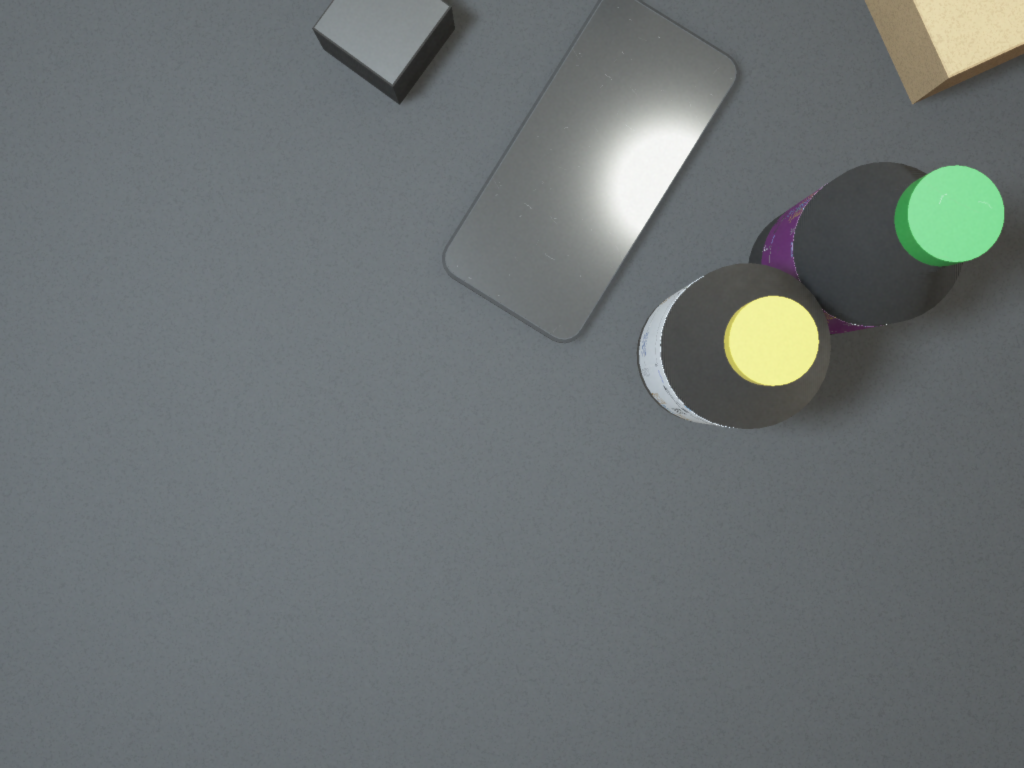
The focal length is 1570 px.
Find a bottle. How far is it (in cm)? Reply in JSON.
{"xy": [883, 240], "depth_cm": 52.2}
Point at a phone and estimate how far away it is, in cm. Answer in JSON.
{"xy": [590, 167], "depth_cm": 71.0}
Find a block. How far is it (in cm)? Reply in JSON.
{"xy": [386, 39], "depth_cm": 67.6}
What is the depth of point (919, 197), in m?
0.487
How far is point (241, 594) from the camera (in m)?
0.717
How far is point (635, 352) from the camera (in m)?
0.718
